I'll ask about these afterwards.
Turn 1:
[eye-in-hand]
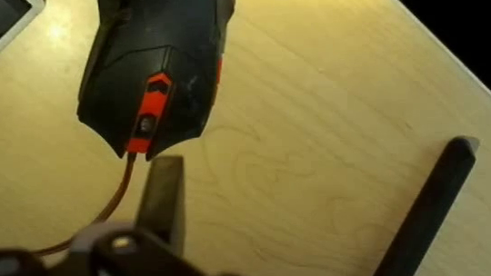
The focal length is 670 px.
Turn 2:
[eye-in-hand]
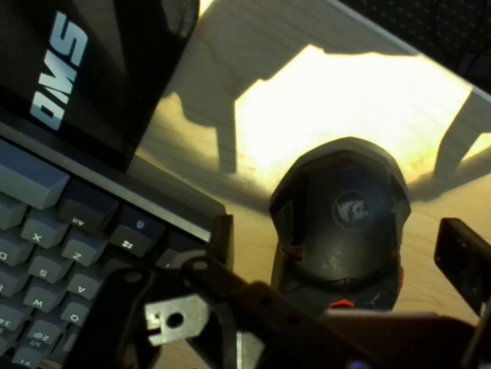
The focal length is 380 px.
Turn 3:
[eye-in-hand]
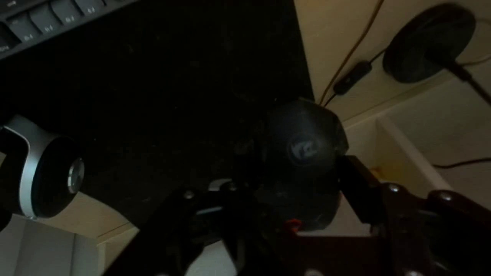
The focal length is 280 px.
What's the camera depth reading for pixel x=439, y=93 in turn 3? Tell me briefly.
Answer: About 0.494 metres.
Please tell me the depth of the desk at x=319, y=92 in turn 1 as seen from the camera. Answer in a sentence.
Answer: That's 0.387 metres.
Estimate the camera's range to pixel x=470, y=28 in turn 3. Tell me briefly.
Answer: About 0.377 metres.
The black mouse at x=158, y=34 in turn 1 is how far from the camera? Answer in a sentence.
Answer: Its depth is about 0.308 metres.
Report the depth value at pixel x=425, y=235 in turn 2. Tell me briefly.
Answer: Roughly 0.206 metres from the viewpoint.
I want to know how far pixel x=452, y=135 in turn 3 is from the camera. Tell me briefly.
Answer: Roughly 0.618 metres.
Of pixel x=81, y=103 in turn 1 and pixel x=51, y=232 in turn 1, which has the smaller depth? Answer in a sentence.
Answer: It's pixel x=81, y=103 in turn 1.
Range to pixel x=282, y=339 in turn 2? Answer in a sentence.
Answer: It's 0.078 metres away.
